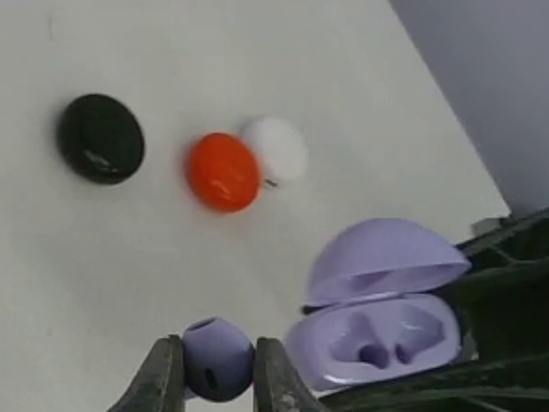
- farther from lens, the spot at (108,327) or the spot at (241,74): the spot at (241,74)
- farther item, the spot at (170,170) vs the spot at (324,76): the spot at (324,76)
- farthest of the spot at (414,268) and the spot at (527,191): the spot at (527,191)
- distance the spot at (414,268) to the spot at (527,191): 61.6 centimetres
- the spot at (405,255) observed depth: 17.9 centimetres
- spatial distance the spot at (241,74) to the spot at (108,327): 21.3 centimetres
